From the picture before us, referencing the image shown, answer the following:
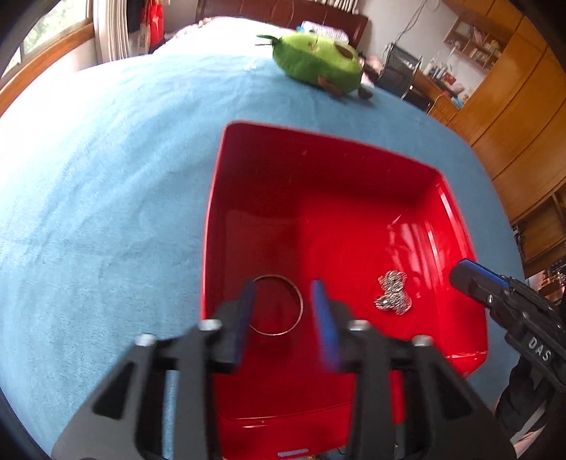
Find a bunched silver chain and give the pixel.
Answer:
(393, 292)

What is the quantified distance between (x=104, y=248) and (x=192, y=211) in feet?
0.287

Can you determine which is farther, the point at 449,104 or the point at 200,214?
the point at 449,104

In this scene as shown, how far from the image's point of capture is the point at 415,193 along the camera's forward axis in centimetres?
21.9

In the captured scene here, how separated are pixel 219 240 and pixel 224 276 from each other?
29 millimetres

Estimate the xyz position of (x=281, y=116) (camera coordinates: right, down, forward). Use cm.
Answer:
(-0.3, -15.2, 25.7)

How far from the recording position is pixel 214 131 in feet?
0.717

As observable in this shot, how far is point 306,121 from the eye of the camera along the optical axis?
266mm

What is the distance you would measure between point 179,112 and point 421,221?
330 mm

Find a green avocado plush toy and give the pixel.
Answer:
[318,65]

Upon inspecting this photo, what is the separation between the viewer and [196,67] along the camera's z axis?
292 mm

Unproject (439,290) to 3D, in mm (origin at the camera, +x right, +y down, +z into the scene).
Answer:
(172, 64, 190)

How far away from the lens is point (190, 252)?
15.7 cm

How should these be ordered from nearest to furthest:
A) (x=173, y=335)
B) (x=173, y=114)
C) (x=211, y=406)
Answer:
(x=211, y=406), (x=173, y=335), (x=173, y=114)

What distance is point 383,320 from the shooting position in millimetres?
171

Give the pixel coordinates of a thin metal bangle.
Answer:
(300,300)

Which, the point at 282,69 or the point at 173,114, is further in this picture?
the point at 282,69

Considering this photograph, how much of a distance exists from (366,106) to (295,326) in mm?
396

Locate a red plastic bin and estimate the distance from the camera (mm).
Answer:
(318, 170), 190 mm

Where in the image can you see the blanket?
(106, 194)

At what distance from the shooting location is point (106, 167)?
0.548 feet

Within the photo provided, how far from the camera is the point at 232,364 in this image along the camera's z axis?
0.062 metres
